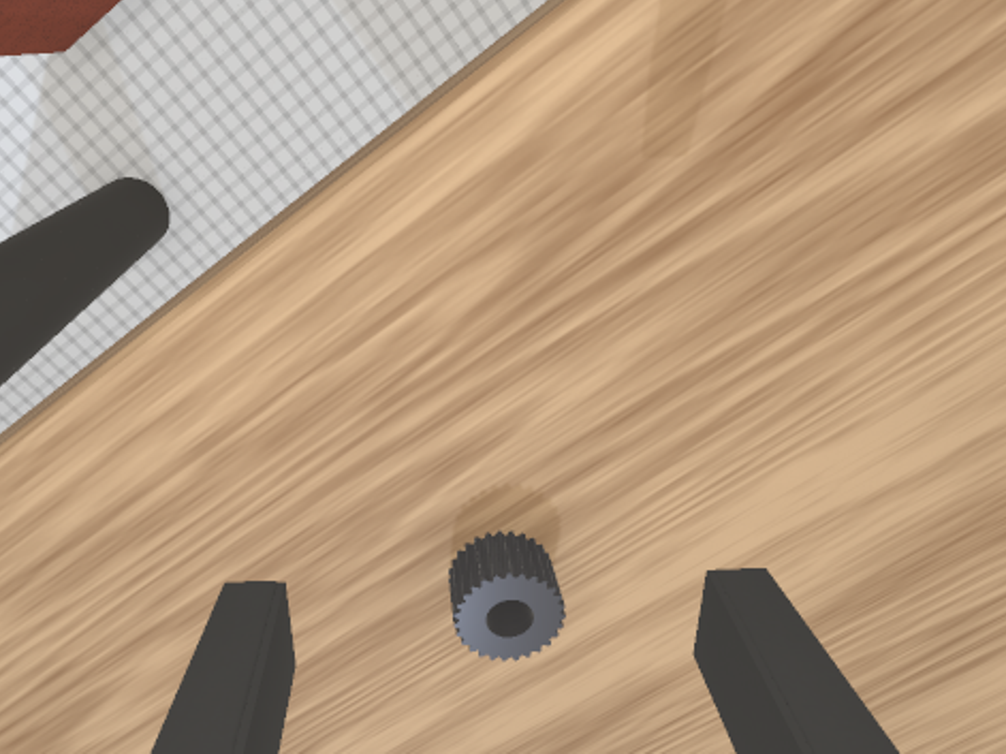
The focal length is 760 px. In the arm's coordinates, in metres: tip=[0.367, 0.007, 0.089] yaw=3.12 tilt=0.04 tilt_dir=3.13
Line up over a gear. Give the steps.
Gear: pixel (498, 579)
Spot straight below the gripper: (456, 406)
Gap right in the image ≈ 0.009 m
Gap up in the image ≈ -0.041 m
Image right, in the arm's axes = (cos(yaw), sin(yaw)) = (cos(3.12), sin(3.12)) = (-1.000, 0.022)
Image up, in the arm's axes = (-sin(yaw), cos(yaw)) = (-0.022, -1.000)
Move = gap right × image right + gap up × image up = 0.009 × (-1.000, 0.022) + (-0.041) × (-0.022, -1.000) = (-0.008, 0.041) m
Target = tip + move = (0.367, 0.007) + (-0.008, 0.041) = (0.359, 0.048) m
Length of the move = √((-0.008)² + 0.041²) = 0.042 m
Lined up before moving (within 0.02 m)? 0.042 ≥ 0.02, so no
